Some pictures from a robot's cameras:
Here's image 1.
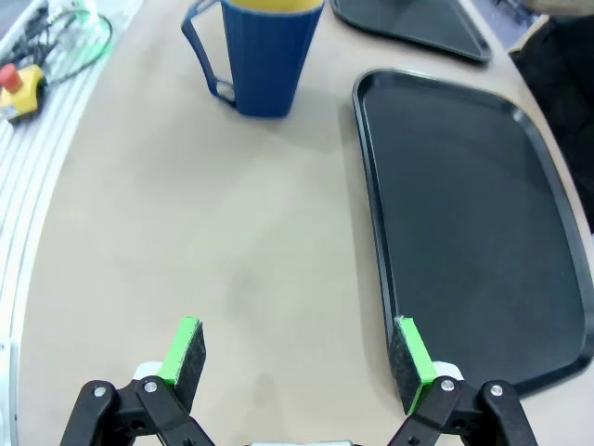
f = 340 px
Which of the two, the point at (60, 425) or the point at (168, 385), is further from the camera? The point at (60, 425) is farther.
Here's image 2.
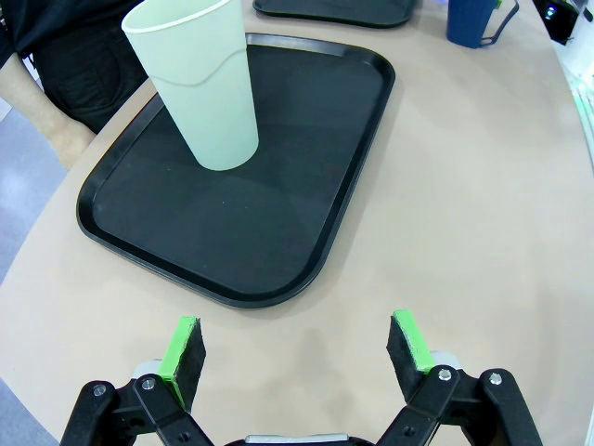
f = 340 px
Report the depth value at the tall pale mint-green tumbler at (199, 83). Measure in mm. The tall pale mint-green tumbler at (199, 83) sits about 218 millimeters away.
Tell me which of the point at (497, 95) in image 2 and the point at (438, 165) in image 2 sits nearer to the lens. the point at (438, 165) in image 2
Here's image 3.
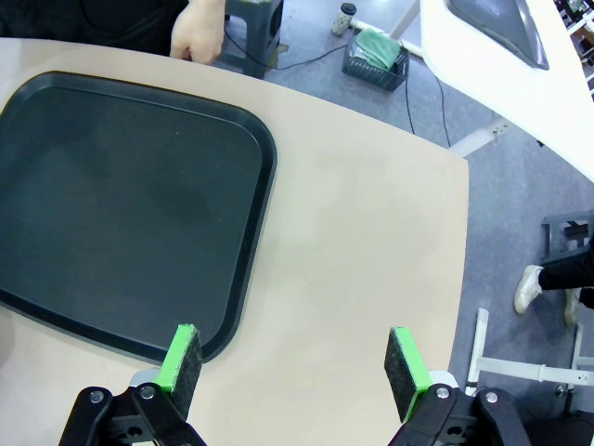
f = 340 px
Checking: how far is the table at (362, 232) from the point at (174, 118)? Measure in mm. That's roughly 236 millimeters.
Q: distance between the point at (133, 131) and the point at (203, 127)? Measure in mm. I'd say 77 millimeters.
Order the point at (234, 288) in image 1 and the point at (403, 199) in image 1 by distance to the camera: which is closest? That would be the point at (234, 288) in image 1.
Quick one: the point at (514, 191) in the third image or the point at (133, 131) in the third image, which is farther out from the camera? Farther: the point at (514, 191) in the third image
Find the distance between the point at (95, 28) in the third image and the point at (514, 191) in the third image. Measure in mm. Looks like 1754 millimeters.
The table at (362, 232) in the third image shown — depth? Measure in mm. Around 355 millimeters.
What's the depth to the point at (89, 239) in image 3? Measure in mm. Depth: 285 millimeters.
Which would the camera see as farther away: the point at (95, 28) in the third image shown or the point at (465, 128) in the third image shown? The more distant is the point at (465, 128) in the third image shown.
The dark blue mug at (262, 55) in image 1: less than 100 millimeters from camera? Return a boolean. False
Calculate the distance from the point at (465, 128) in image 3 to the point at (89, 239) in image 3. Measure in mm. Best guess: 1645 millimeters.
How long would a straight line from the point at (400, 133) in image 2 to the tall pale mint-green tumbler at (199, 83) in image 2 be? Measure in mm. It's about 203 millimeters.
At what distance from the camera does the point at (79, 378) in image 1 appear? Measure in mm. I'd estimate 188 millimeters.
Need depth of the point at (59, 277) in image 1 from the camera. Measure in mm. Roughly 216 millimeters from the viewpoint.
